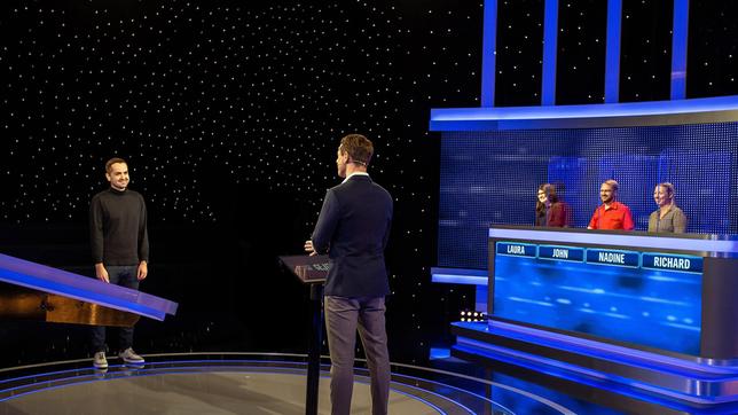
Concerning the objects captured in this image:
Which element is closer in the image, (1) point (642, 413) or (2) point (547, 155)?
(1) point (642, 413)

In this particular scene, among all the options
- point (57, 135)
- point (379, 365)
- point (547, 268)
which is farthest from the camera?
point (57, 135)

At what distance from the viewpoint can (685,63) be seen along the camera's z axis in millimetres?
8047

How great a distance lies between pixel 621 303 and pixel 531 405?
1.55 m

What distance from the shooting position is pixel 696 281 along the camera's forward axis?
536cm

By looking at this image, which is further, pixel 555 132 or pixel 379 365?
pixel 555 132

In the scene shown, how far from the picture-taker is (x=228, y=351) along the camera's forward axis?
20.9ft

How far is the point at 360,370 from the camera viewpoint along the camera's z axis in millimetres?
5531

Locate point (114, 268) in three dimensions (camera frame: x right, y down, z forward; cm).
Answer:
(-178, 43, 546)

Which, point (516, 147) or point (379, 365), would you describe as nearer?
point (379, 365)

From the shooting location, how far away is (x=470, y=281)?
8.73 meters

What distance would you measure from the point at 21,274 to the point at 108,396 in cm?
304

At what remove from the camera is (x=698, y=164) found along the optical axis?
7.77m

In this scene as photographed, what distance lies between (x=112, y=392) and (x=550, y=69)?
609cm

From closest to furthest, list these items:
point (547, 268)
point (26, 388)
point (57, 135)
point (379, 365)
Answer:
point (379, 365) < point (26, 388) < point (547, 268) < point (57, 135)

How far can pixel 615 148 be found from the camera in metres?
8.32

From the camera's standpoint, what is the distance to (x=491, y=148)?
8977 mm

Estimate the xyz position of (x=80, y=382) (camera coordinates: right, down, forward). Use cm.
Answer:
(-183, 111, 497)

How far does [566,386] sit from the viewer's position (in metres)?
5.49

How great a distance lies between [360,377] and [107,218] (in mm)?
2067

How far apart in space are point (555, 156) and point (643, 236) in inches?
118

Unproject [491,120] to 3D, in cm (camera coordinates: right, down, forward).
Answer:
(138, -98, 886)

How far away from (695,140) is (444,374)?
3908 mm
